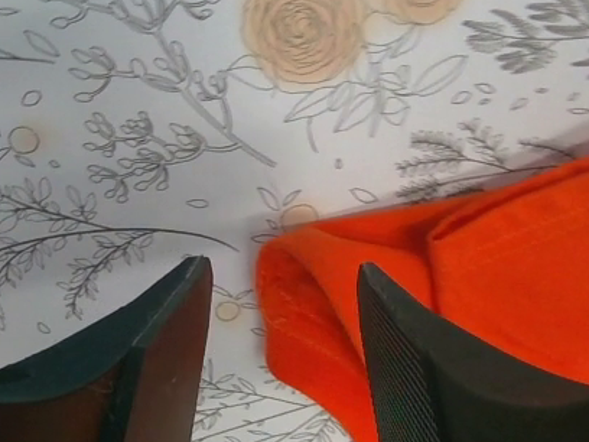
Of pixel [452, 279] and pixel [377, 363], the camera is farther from pixel [452, 279].
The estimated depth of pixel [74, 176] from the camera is 0.18 m.
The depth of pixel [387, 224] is 0.20 m.
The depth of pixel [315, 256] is 0.18 m.
